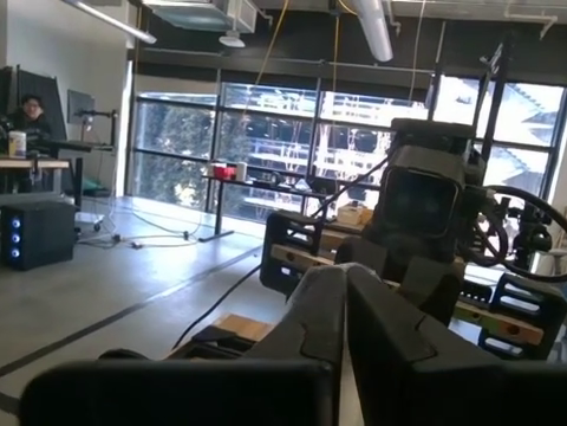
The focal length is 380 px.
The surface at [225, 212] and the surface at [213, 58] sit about 2.05m from each other.
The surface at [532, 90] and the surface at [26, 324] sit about 4.88m from each other.
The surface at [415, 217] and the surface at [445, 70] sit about 4.63m from each other.
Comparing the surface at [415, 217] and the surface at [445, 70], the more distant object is the surface at [445, 70].
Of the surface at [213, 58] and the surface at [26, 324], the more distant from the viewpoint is the surface at [213, 58].
